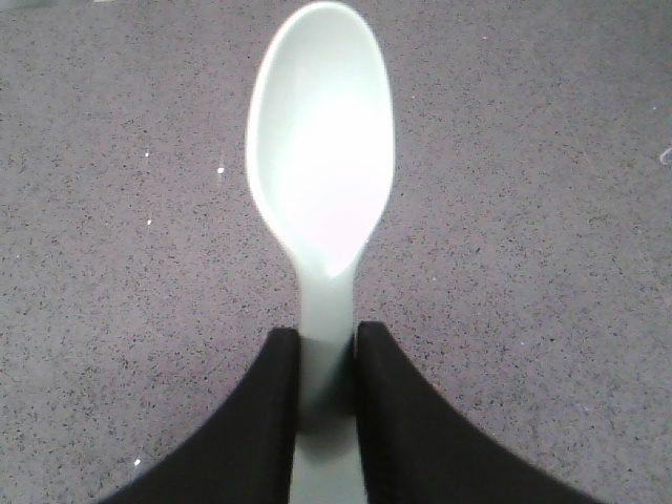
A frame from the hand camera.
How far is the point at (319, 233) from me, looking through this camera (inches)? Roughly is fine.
around 4 in
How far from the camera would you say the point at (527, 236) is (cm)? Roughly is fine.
around 50 cm
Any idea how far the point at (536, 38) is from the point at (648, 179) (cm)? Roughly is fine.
around 21 cm
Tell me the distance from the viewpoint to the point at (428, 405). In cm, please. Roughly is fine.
around 8 cm
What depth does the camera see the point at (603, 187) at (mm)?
around 525 mm
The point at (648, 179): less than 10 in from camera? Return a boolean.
false
